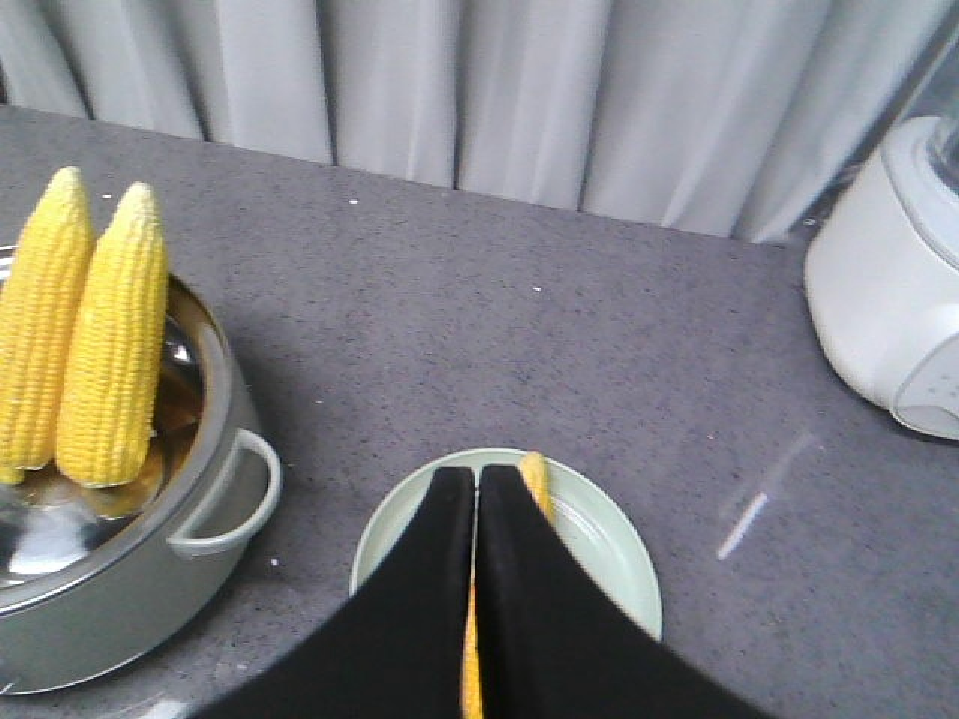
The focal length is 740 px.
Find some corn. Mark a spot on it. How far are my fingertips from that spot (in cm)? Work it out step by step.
Where the fingertips would meet: pixel (482, 521), depth ~ 12.0 cm
Corn: pixel (111, 381), depth ~ 42.5 cm
Forward = object depth - fingertip depth = 42.5 - 12.0 = 30.5 cm
Right of the fingertips ~ -21.1 cm
Down from the fingertips ~ -0.5 cm
Total distance = sqrt(forward**2 + right**2 + down**2) = sqrt(30.5**2 + (-21.1)**2 + (-0.5)**2) = 37.1 cm
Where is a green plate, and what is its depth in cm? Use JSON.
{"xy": [594, 528], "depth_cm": 51.8}
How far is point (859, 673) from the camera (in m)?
0.499
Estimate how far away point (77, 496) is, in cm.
46.2
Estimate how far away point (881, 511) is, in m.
0.579
